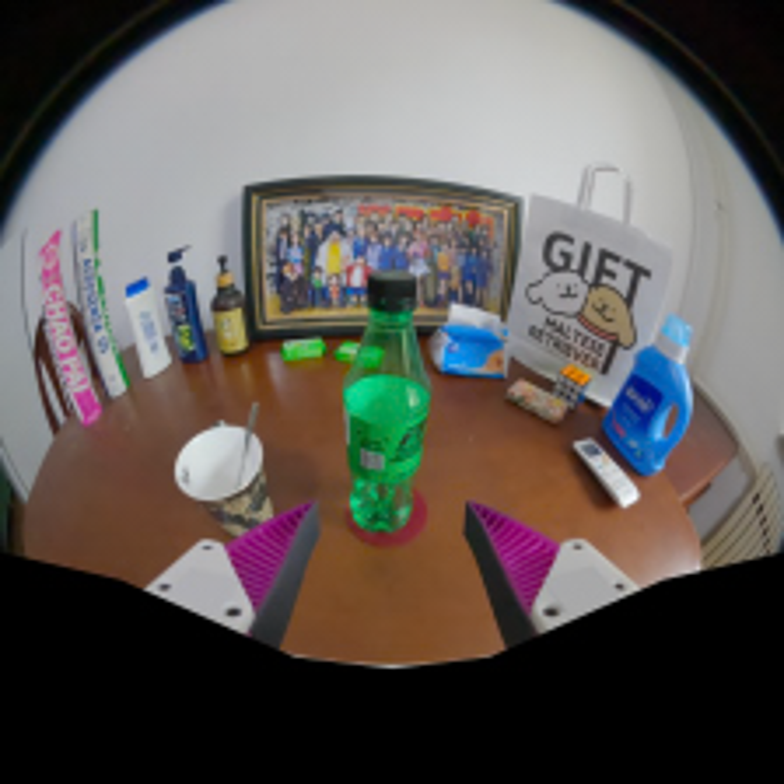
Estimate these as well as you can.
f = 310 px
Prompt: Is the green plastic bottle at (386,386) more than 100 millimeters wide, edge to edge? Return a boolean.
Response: False

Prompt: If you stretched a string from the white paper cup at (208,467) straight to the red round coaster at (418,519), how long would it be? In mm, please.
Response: 233 millimeters

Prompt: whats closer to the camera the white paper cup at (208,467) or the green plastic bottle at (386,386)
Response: The green plastic bottle

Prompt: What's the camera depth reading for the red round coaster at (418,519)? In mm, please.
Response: 312 millimeters

